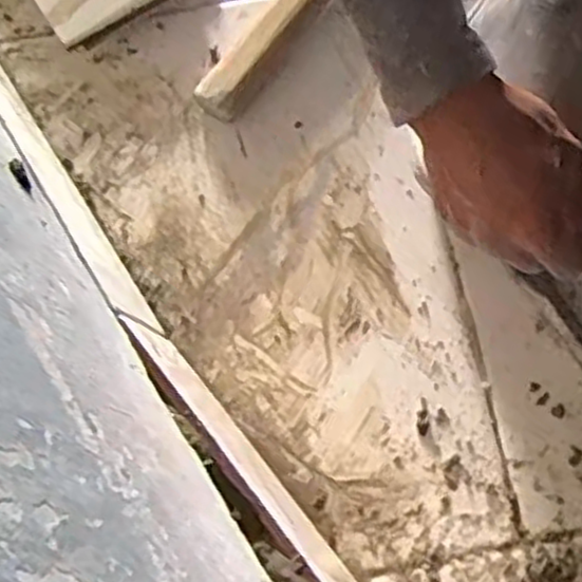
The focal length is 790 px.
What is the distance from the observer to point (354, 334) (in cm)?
50.1

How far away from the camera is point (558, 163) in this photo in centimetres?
39.7

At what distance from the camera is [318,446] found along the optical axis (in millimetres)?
487

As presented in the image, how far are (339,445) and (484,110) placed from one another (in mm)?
219

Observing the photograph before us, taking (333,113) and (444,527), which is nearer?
(444,527)

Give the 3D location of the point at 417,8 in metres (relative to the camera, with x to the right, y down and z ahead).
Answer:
(0.064, -0.143, 0.385)

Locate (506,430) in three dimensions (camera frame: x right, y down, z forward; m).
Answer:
(0.130, 0.083, 0.480)

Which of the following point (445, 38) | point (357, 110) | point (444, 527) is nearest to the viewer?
point (445, 38)

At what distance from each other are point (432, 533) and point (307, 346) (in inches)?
5.16

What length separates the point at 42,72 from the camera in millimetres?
565

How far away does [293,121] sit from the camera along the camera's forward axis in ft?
1.763

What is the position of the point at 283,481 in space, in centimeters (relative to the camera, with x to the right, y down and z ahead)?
(-0.3, 11.0, 48.2)

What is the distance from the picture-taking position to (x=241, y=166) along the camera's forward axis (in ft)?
1.747

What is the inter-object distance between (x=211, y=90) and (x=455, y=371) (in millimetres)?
243

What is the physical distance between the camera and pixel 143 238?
20.81 inches

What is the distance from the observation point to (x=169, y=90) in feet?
1.810

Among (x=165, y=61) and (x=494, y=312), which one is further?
(x=165, y=61)

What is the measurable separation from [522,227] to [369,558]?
8.31 inches

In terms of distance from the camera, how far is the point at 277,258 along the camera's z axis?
517mm

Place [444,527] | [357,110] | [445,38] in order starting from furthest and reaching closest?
[357,110]
[444,527]
[445,38]

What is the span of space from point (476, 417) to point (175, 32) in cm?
33.6

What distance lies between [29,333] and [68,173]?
1.081 feet
